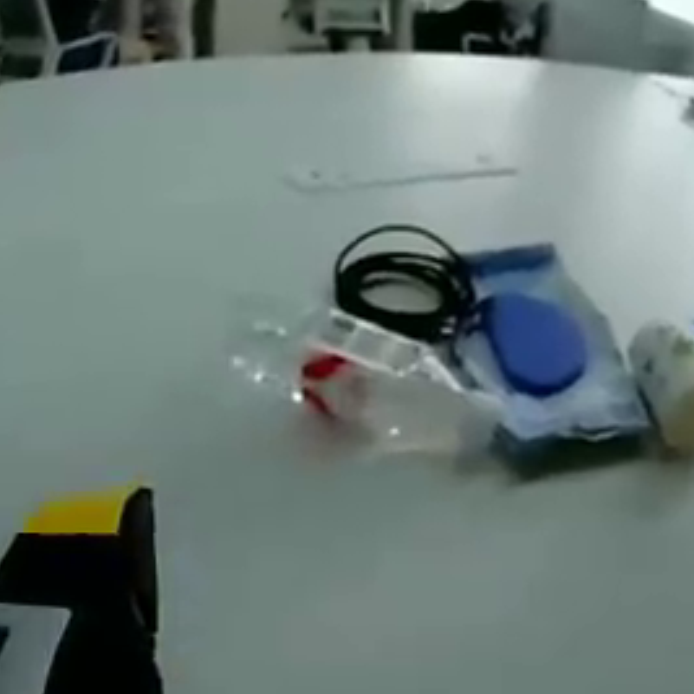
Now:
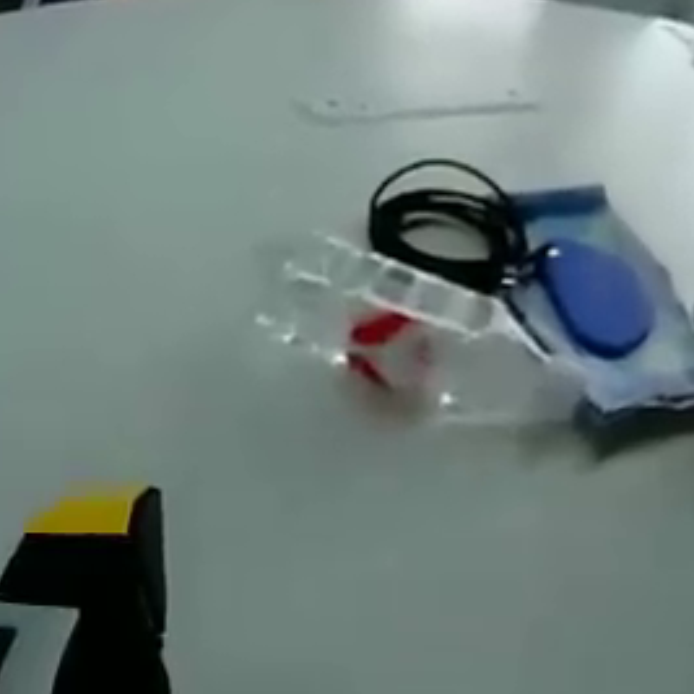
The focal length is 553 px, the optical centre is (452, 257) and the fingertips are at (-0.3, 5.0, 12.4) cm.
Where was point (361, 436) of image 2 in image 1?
[313, 464]
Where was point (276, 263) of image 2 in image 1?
[246, 316]
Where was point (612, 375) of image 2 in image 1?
[535, 410]
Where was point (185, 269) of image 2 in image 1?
[175, 320]
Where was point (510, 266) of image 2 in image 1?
[453, 317]
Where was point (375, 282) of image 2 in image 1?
[322, 330]
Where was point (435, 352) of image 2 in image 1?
[366, 388]
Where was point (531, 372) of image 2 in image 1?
[454, 407]
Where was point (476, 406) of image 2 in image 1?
[409, 437]
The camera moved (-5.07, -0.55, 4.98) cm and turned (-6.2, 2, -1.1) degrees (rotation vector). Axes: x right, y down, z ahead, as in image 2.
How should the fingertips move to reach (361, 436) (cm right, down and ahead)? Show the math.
Match in image 1: (313, 464)
Lens distortion: too large to triangulate
Estimated depth ≈ 25.7 cm
Right of the camera ≈ -4.5 cm
Down from the camera ≈ 8.7 cm
From the fingertips = (right, down, depth) − fingertips = (-4.5, 8.7, 25.7) − (-0.3, 5.0, 12.4) = (-4.2, 3.7, 13.3) cm
Between the fingers? no
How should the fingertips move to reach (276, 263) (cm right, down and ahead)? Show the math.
Match in image 1: (246, 316)
Lens distortion: too large to triangulate
Estimated depth ≈ 26.0 cm
Right of the camera ≈ -8.6 cm
Down from the camera ≈ 0.3 cm
From the fingertips = (right, down, depth) − fingertips = (-8.6, 0.3, 26.0) − (-0.3, 5.0, 12.4) = (-8.3, -4.7, 13.6) cm
Between the fingers? no
